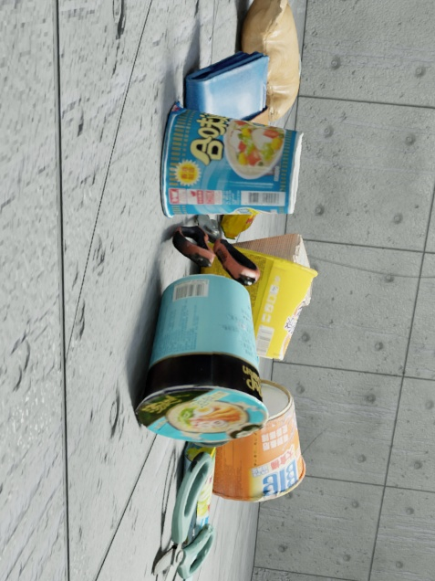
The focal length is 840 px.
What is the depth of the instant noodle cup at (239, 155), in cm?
71.6
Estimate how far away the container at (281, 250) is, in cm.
111.7
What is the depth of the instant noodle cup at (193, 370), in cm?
72.1
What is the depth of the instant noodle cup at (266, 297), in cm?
95.5
